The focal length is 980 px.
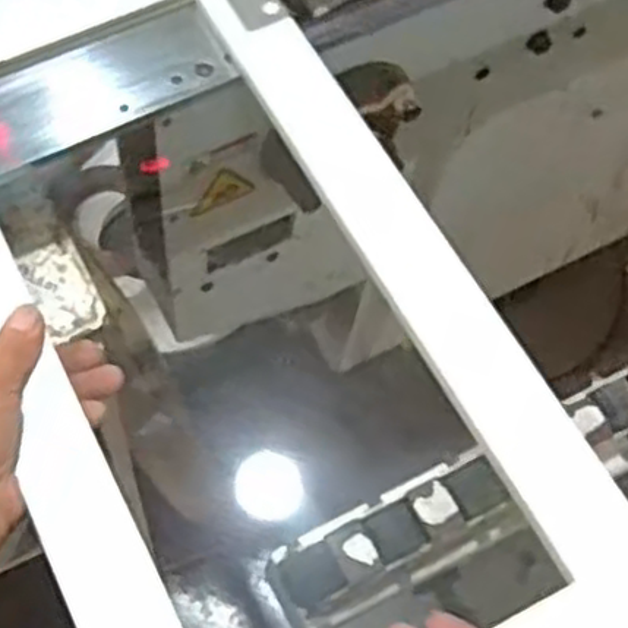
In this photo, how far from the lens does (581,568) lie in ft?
1.66

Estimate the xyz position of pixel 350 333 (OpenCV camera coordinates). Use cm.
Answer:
(4.6, 2.4, 132.0)

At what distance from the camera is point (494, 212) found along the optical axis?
3.692ft

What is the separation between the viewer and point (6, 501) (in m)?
0.48

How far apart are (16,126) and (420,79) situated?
33.5 cm

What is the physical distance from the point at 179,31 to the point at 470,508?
0.36 meters

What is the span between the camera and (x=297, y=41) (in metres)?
0.64

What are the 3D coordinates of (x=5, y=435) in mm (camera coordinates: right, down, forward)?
(-155, 61, 481)

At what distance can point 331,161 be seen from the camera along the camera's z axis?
597mm

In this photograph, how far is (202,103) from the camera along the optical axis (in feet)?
2.20

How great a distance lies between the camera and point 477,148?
0.95 m

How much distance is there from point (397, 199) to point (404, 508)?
18.1cm

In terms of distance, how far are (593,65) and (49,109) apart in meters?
0.55

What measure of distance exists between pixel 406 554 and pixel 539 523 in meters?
0.07

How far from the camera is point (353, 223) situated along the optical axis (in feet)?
1.90

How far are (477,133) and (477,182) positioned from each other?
93 mm

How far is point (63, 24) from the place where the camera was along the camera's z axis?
2.109ft

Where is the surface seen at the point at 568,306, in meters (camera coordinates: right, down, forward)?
(0.409, -0.014, 1.647)
